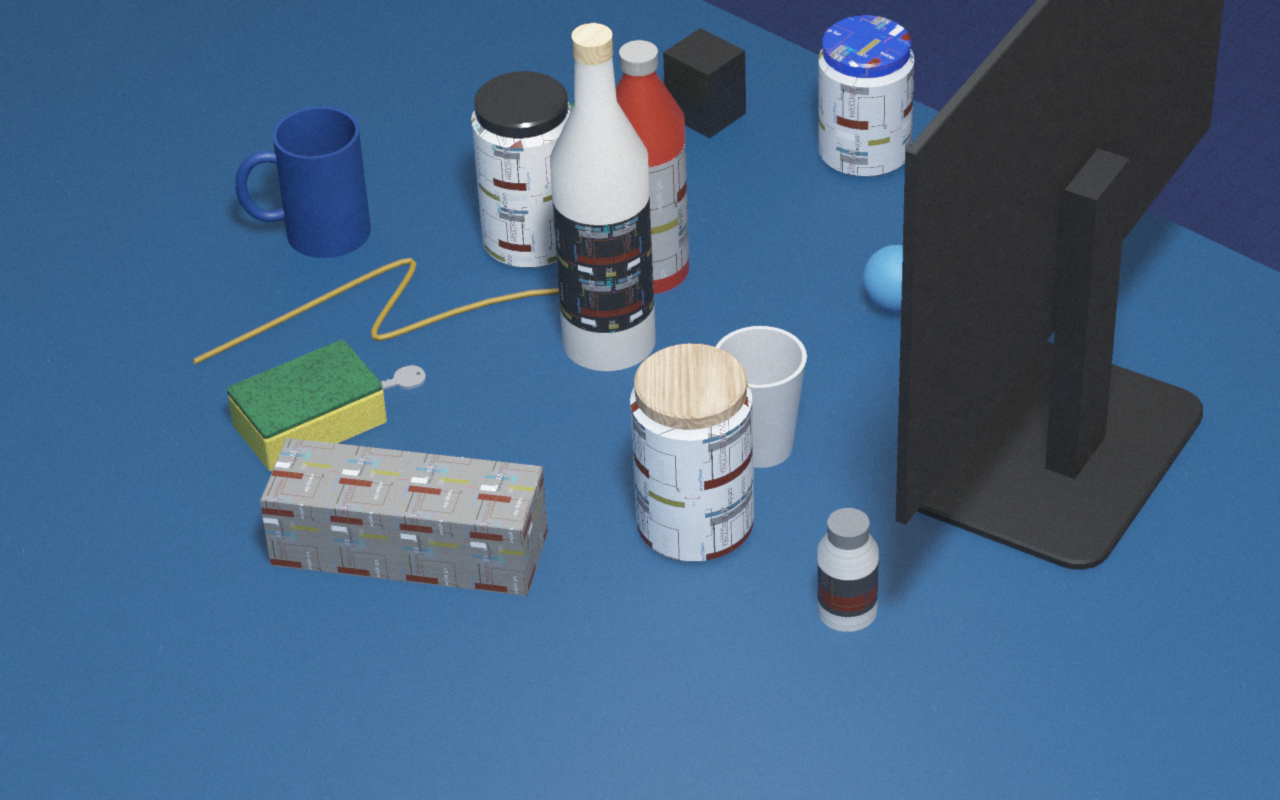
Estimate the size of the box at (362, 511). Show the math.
Actual span ≈ 21.4 cm
Endpoints: (261, 500), (547, 532)
Span in the image = √((547 - 261)² + (532 - 500)²) = 288 px
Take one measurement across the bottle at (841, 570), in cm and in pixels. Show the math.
Actual span ≈ 4.3 cm
Endpoints: (817, 570), (877, 570)
Span in the image = 877 - 817 = 60 px
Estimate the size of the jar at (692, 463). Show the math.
Actual span ≈ 16.4 cm
Endpoints: (688, 344), (696, 560)
Span in the image = √((696 - 688)² + (560 - 344)²) = 216 px
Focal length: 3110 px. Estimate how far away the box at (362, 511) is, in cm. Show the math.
Depth = focal length × actual span / span in the image = 3110 × 21.4 / 288 = 231.1 cm
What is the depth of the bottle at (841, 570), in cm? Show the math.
Depth = focal length × actual span / span in the image = 3110 × 4.3 / 60 = 222.9 cm
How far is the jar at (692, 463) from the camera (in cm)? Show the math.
Depth = focal length × actual span / span in the image = 3110 × 16.4 / 216 = 236.1 cm
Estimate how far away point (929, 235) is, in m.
1.995
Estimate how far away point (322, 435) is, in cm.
242.5
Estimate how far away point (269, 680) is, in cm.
225.4
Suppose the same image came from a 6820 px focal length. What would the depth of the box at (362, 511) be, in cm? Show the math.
Depth = focal length × actual span / span in the image = 6820 × 21.4 / 288 = 506.8 cm
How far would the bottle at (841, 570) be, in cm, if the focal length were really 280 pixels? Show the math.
Depth = focal length × actual span / span in the image = 280 × 4.3 / 60 = 20.1 cm
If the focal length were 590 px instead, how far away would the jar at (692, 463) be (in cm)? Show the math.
Depth = focal length × actual span / span in the image = 590 × 16.4 / 216 = 44.8 cm
